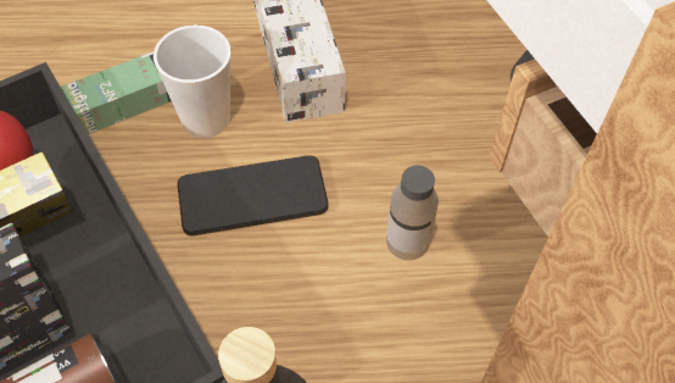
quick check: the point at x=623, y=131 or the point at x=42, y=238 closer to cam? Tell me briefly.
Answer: Closer: the point at x=623, y=131
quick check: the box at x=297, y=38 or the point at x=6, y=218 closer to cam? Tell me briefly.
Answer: Closer: the point at x=6, y=218
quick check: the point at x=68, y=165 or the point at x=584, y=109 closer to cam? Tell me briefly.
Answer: Closer: the point at x=584, y=109
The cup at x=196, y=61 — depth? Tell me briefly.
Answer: 33.7 inches or so.
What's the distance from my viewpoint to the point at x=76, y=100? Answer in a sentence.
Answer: The camera is 33.6 inches from the point at x=76, y=100.
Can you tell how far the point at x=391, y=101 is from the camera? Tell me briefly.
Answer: 35.7 inches, roughly.
